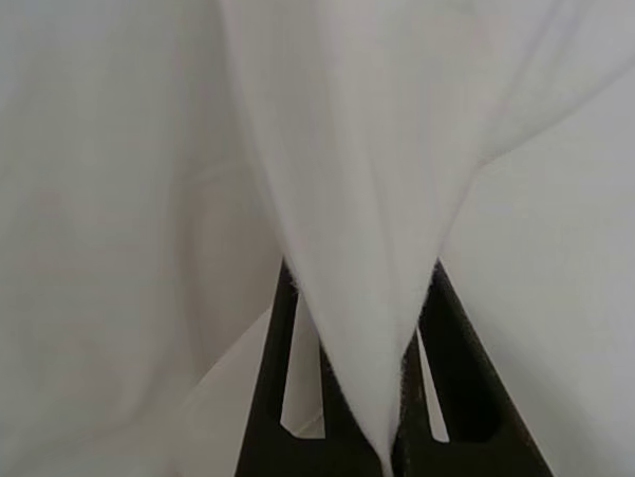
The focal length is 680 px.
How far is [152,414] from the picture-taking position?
0.572 ft

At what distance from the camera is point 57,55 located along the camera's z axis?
0.586 ft

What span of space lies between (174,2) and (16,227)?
78mm

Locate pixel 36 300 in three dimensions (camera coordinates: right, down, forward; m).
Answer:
(-0.067, 0.015, 0.163)

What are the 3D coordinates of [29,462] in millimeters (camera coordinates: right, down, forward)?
(-69, 53, 161)

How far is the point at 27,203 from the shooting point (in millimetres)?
166

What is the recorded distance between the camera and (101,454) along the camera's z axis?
6.60 inches

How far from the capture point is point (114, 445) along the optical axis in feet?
0.554

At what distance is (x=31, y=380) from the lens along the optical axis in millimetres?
161

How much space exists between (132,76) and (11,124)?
3.6 centimetres

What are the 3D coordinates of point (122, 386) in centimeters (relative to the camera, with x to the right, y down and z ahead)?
(-4.9, 3.7, 16.9)

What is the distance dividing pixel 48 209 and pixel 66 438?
0.056 meters

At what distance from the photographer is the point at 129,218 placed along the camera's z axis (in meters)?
0.173

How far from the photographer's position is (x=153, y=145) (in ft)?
0.628

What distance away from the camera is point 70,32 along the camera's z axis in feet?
0.598

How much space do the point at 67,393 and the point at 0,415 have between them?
0.015 metres
